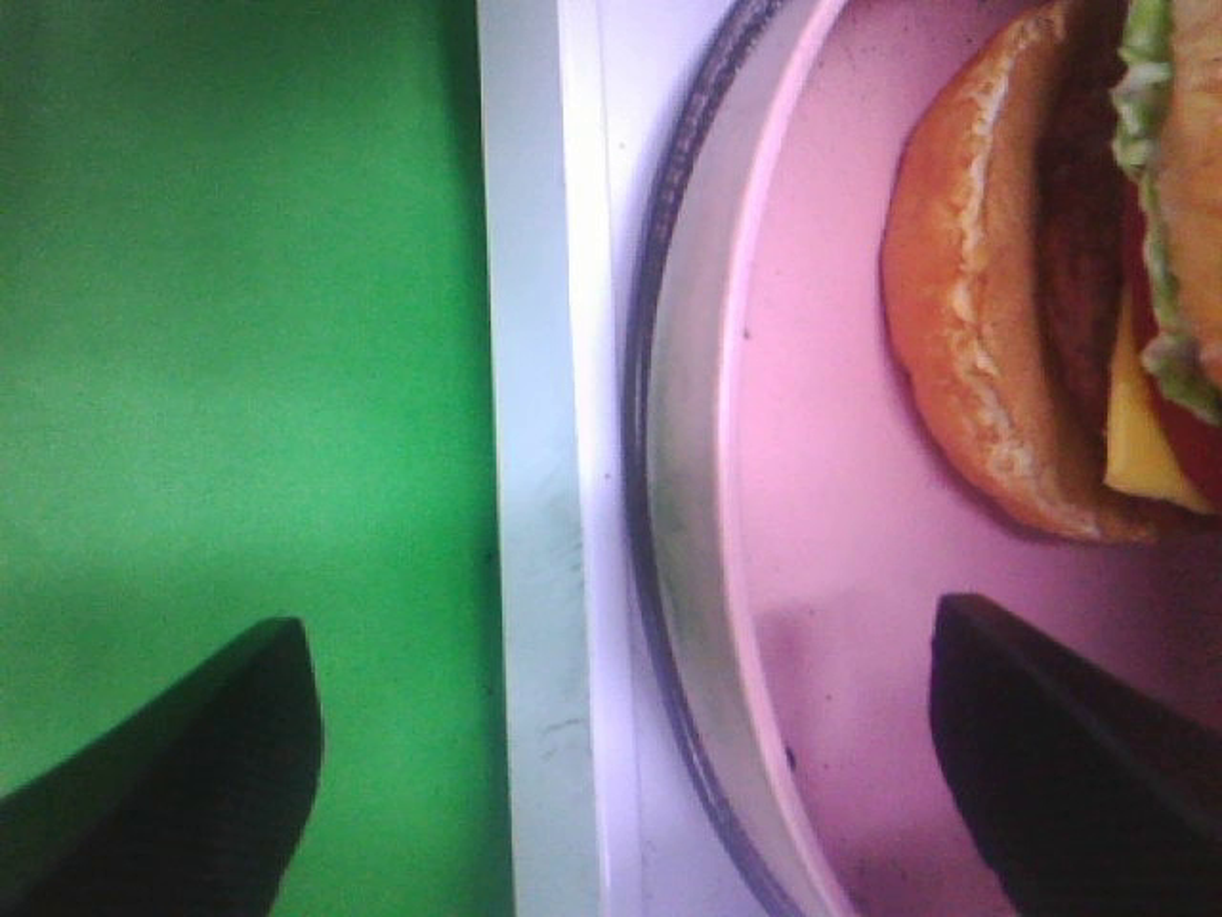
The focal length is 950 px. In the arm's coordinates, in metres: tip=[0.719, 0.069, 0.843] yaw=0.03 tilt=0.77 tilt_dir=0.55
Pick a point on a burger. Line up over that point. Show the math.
Burger: at (1030, 287)
Spot straight below the gripper: (364, 637)
Offset right in the picture ≈ 0.087 m
Offset up in the picture ≈ 0.062 m
Picture right, in the arm's axes = (cos(yaw), sin(yaw)) = (cos(0.03), sin(0.03)) = (1.000, 0.030)
Picture up, in the arm's axes = (-sin(yaw), cos(yaw)) = (-0.030, 1.000)
Move = offset right × picture right + offset up × picture up = 0.087 × (1.000, 0.030) + 0.062 × (-0.030, 1.000) = (0.085, 0.065) m
Goal = tip + move = (0.719, 0.069) + (0.085, 0.065) = (0.804, 0.134) m
Distance to move = √(0.085² + 0.065²) = 0.107 m
Lined up before the move (within 0.02 m)? 0.107 ≥ 0.02, so no
